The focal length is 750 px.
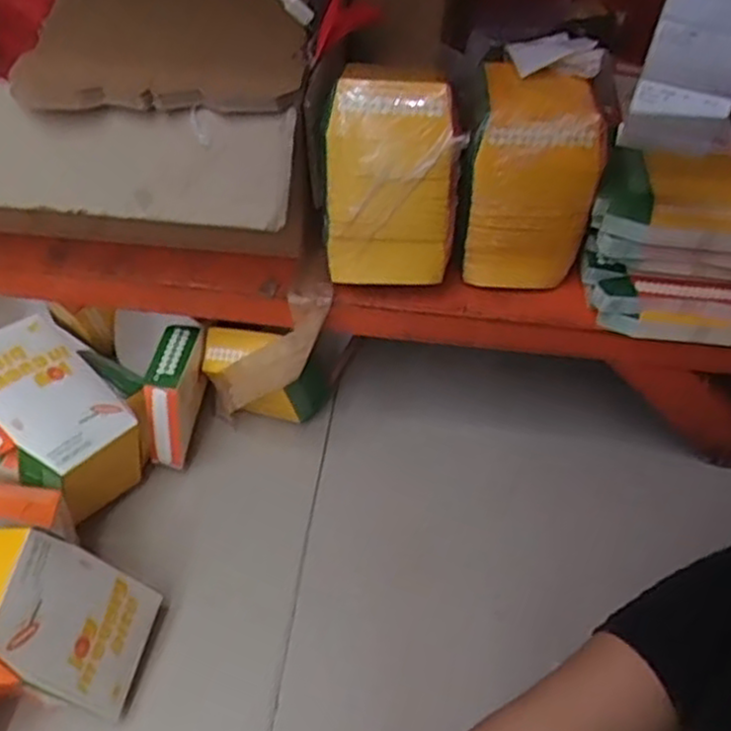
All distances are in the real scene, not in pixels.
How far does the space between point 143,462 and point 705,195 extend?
1.943ft

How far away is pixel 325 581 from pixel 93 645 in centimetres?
28.4

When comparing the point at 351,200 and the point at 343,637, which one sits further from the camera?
the point at 343,637

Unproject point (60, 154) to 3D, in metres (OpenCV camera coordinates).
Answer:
(-0.258, -0.179, 0.639)

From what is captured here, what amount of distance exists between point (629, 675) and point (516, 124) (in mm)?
410

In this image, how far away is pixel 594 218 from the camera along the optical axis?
2.203 feet

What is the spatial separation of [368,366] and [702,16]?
1.657ft

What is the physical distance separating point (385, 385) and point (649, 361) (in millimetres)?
290

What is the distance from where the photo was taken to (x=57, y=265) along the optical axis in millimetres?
745

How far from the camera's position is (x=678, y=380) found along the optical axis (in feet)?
2.43

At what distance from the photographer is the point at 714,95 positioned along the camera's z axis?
1.614 feet

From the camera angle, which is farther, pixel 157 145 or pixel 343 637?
pixel 343 637

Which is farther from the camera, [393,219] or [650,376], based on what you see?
[650,376]

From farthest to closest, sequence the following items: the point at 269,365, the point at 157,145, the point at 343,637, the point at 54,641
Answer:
the point at 343,637, the point at 269,365, the point at 157,145, the point at 54,641

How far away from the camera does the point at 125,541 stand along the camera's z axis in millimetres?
756

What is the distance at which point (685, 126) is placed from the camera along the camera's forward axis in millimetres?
514

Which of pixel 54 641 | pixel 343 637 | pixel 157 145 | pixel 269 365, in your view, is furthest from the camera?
pixel 343 637

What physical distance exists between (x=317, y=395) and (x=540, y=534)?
0.985ft

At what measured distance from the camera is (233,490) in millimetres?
816

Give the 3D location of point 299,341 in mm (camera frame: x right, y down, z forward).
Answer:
(-61, -23, 703)

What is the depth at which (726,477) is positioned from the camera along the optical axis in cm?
82.6

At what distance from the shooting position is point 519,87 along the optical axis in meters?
0.65

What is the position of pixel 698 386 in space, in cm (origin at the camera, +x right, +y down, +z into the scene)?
(32.9, 2.1, 74.5)
